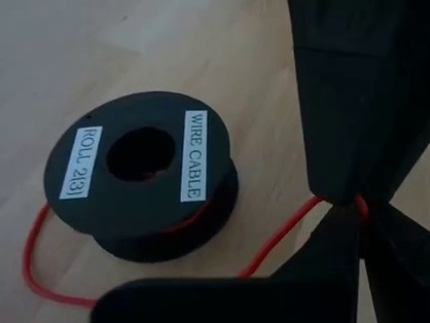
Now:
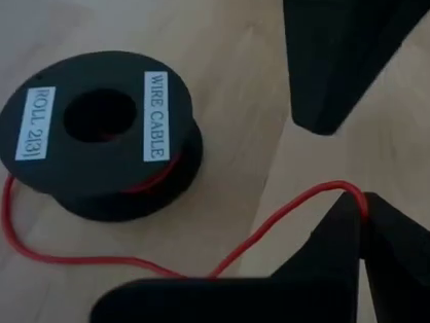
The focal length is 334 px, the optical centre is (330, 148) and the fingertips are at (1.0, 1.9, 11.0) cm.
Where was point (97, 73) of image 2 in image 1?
[141, 112]
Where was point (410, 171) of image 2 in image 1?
out of view
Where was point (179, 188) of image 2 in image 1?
[212, 230]
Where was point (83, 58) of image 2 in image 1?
[130, 98]
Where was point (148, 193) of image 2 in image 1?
[181, 234]
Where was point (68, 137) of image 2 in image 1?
[110, 176]
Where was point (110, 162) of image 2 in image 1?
[147, 202]
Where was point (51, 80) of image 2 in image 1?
[99, 120]
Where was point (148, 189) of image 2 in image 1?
[181, 229]
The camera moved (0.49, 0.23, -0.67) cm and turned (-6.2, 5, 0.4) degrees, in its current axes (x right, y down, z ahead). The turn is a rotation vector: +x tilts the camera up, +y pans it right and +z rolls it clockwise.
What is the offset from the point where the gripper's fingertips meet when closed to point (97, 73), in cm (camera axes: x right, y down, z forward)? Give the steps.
Match in image 1: (141, 112)
Lens distortion: small
Without the rotation = (141, 112) rotated by (6.2, -5, -0.4) degrees = (96, 73)
Disparity in x = 96 − 97 = -1 px, too small to triangulate
Depth by eye ≈ 13.8 cm
Right of the camera ≈ -9.8 cm
Down from the camera ≈ -3.2 cm
From the fingertips = (right, down, depth) − fingertips = (-9.8, -3.2, 13.8) − (1.0, 1.9, 11.0) = (-10.8, -5.1, 2.8) cm
Between the fingers? no
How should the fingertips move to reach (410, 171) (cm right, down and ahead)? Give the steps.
Match in image 1: out of view, so can't triangulate
Depth by eye ≈ 18.8 cm
Right of the camera = (x − centre x) × depth / focal length = (410 − 330) × 18.8 / 334 = 4.5 cm
Down from the camera = (y − centre y) × depth / focal length = (171 − 148) × 18.8 / 334 = 1.3 cm
From the fingertips = (right, down, depth) − fingertips = (4.5, 1.3, 18.8) − (1.0, 1.9, 11.0) = (3.5, -0.6, 7.8) cm
Between the fingers? no
